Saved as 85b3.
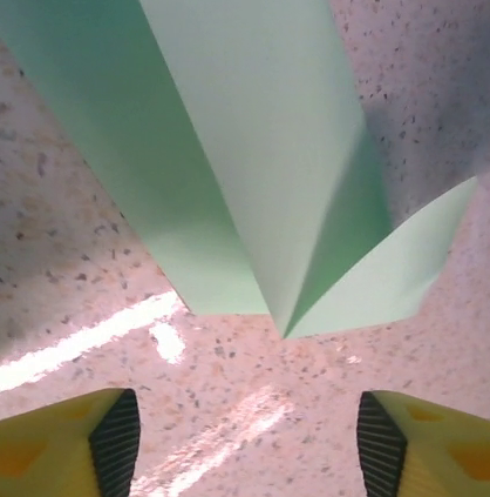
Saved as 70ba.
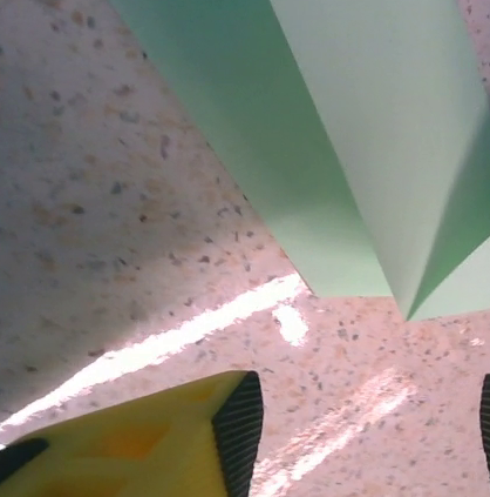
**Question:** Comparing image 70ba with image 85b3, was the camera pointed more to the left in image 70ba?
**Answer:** Yes.

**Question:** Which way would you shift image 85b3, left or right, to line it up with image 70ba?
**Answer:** Right.

